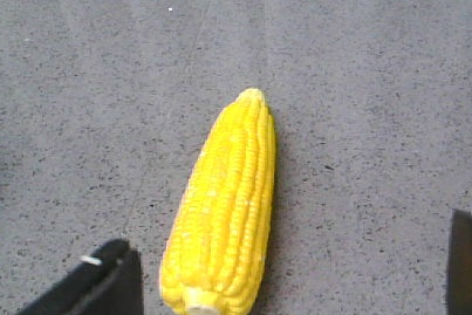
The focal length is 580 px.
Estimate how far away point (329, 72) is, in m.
0.48
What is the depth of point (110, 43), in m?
0.52
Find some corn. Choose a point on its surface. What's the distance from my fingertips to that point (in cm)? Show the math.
Where the fingertips would meet: pixel (301, 277), depth: about 11.7 cm
Corn: pixel (213, 258), depth: about 27.4 cm
Forward = object depth - fingertip depth = 27.4 - 11.7 = 15.7 cm
Right of the fingertips: about -3.8 cm
Down from the fingertips: about 3.4 cm
Distance = sqrt(forward^2 + right^2 + down^2) = sqrt(15.7^2 + (-3.8)^2 + 3.4^2) = 16.5 cm
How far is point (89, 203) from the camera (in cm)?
36.7
